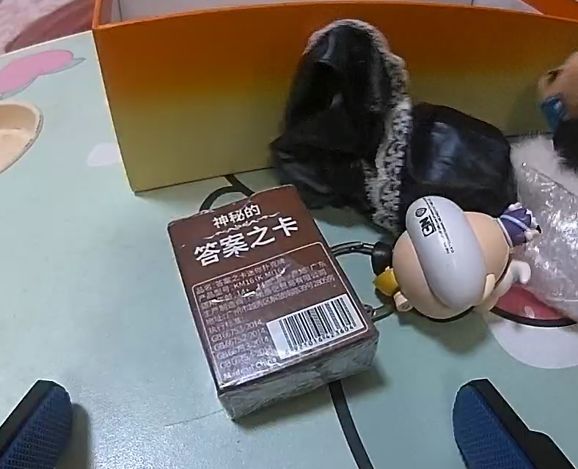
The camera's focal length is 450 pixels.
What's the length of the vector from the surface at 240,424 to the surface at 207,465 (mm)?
14 millimetres.
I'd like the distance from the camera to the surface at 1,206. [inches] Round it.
6 inches.
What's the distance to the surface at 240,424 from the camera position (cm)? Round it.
11 centimetres.
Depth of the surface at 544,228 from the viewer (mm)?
121 millimetres.
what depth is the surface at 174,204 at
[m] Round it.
0.16 metres.
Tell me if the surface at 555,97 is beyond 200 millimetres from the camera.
Nope.
